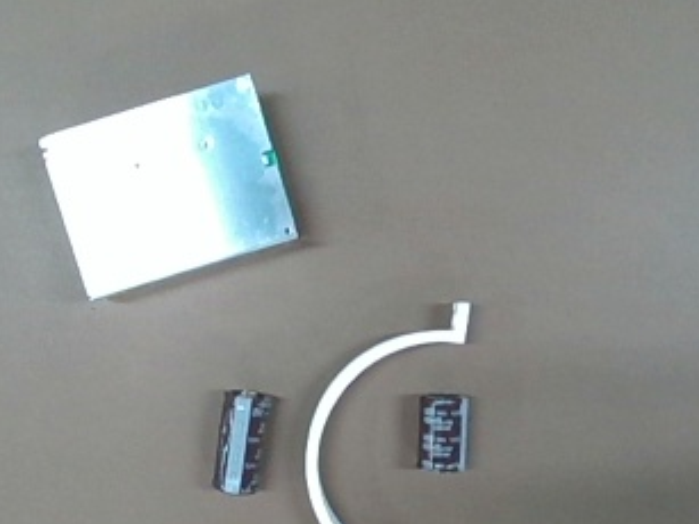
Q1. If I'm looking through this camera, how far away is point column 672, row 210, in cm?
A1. 57.1

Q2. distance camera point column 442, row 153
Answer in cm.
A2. 56.7

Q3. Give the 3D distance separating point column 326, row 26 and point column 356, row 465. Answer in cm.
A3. 27.6

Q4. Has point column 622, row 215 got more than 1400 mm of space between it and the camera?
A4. No.

